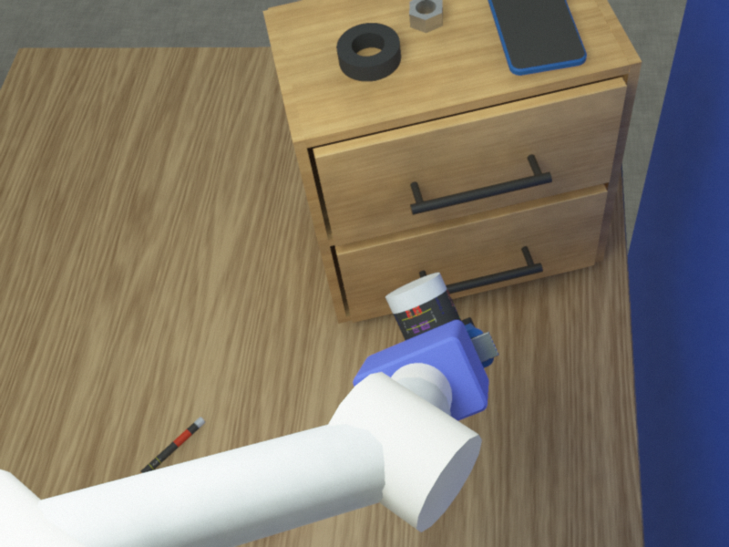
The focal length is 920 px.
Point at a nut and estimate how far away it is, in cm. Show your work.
Pixel: (427, 19)
Edges: (409, 16), (442, 16)
Apparent size = 442 - 409 = 33 px
Real size ~ 3.2 cm
Depth = focal length * real size / apparent size = 920 * 3.2 / 33 = 89.2 cm
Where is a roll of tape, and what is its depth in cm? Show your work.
Pixel: (373, 63)
Edges: (338, 57), (400, 47)
Apparent size = sqrt((400 - 338)**2 + (57 - 47)**2) = 63 px
Real size ~ 5.9 cm
Depth = focal length * real size / apparent size = 920 * 5.9 / 63 = 86.2 cm
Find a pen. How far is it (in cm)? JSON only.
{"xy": [173, 446], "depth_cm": 103.0}
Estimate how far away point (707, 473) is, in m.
1.04
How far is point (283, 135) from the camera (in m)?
1.29
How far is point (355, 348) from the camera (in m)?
1.08
